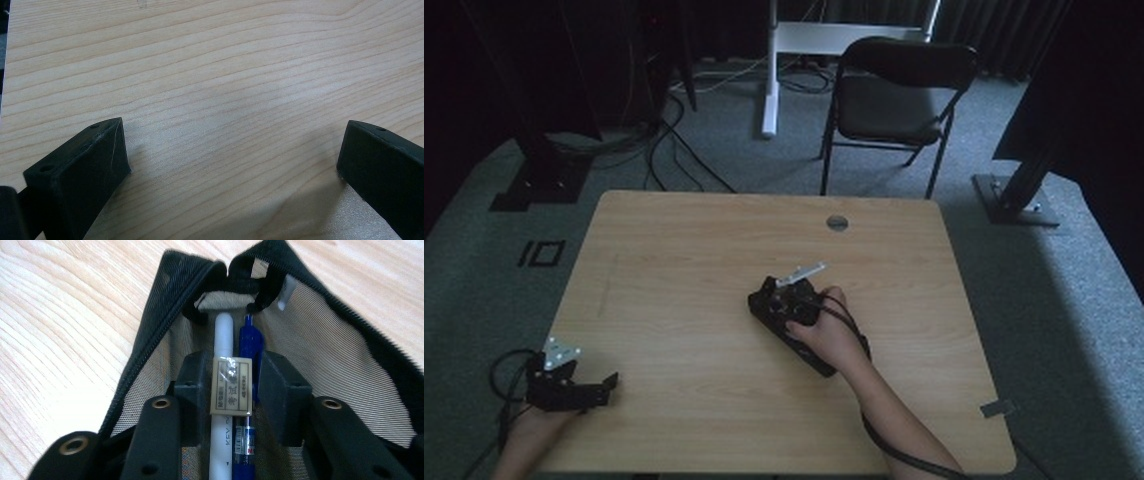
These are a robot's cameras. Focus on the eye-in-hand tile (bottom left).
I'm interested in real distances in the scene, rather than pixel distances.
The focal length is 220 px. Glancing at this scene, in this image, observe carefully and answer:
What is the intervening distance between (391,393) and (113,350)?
19.0 centimetres

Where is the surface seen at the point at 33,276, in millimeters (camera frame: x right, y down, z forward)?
(-149, -69, 180)

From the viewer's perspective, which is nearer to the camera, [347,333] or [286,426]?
[286,426]

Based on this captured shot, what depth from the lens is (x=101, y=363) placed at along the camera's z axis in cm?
15.3

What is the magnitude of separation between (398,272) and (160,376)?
200mm

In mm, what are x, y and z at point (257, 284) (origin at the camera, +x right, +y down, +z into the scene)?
(25, -41, 118)

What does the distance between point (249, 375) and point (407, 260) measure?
178 mm

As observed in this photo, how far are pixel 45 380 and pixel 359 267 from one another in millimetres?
251

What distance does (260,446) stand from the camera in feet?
0.431

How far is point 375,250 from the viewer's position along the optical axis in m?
0.177

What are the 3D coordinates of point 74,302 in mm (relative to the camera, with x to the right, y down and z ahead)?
(-108, -45, 170)

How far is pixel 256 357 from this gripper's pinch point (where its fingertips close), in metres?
0.023

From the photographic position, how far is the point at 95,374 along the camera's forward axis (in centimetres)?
15.0

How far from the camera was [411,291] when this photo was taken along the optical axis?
0.164 m

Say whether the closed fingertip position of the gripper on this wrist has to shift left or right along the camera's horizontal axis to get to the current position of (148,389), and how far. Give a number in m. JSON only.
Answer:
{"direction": "left", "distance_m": 0.051}

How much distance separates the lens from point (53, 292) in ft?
0.571

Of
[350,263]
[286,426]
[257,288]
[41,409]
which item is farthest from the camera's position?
[350,263]

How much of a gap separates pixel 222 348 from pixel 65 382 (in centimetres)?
11.2

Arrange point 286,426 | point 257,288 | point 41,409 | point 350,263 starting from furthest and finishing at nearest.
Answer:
point 350,263
point 41,409
point 257,288
point 286,426

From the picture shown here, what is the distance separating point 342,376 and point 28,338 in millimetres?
226

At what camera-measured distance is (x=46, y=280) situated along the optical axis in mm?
178

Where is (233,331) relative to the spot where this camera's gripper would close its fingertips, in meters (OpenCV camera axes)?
(0.005, -0.025, 0.028)

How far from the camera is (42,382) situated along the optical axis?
150 millimetres

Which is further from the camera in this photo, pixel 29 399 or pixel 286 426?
pixel 29 399

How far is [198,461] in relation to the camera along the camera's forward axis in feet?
0.401

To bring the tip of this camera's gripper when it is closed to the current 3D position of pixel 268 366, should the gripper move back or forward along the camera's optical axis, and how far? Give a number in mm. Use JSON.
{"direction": "back", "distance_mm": 21}

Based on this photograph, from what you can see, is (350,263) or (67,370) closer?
(67,370)
